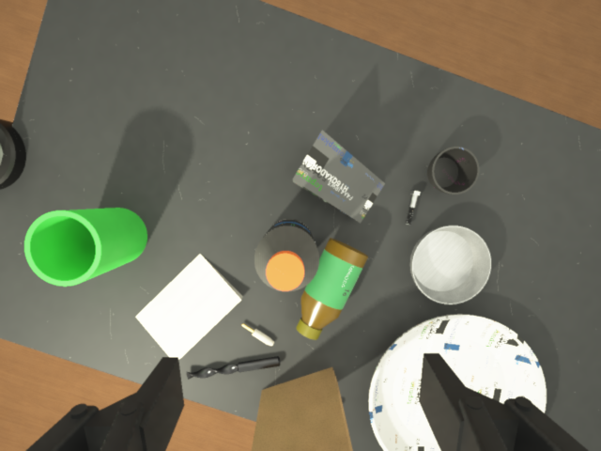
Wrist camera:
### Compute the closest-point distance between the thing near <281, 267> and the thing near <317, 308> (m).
0.010 m

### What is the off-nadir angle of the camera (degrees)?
5 deg

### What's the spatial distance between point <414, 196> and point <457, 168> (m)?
0.064 m

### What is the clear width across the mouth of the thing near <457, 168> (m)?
0.050 m

